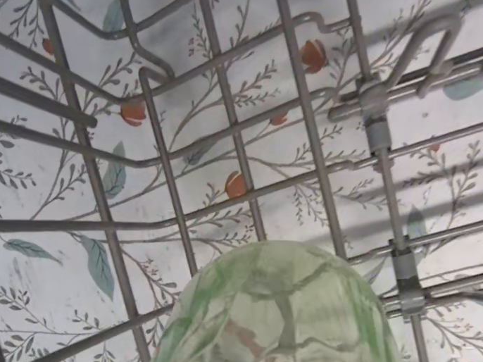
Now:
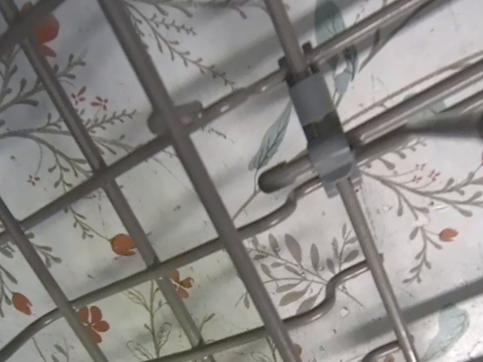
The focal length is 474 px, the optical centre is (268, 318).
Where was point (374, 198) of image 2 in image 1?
[427, 332]
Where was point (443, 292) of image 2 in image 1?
out of view
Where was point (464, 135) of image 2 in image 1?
out of view
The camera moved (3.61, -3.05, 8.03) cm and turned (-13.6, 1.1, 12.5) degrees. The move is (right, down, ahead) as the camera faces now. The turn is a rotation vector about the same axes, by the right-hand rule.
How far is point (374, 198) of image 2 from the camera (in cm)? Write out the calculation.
Same point in image 1: (427, 332)
Lens distortion: small, but non-square pixels can throw off triangulation
Estimated depth ≈ 17.4 cm
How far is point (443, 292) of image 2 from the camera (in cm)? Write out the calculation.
Same point in image 1: out of view, so can't triangulate
Estimated depth ≈ 18.5 cm
